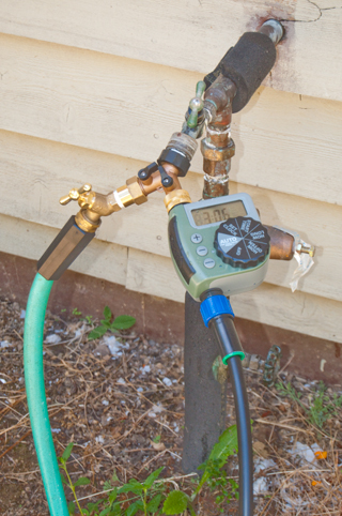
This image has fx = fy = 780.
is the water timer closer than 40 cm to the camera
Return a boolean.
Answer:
False
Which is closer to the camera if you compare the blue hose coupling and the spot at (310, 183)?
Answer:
The blue hose coupling
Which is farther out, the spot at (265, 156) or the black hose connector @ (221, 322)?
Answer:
The spot at (265, 156)
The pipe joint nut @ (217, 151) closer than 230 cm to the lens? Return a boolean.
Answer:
True
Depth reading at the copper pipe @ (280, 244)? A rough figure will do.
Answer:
Roughly 97 cm
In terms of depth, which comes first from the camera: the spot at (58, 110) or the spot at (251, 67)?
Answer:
The spot at (251, 67)
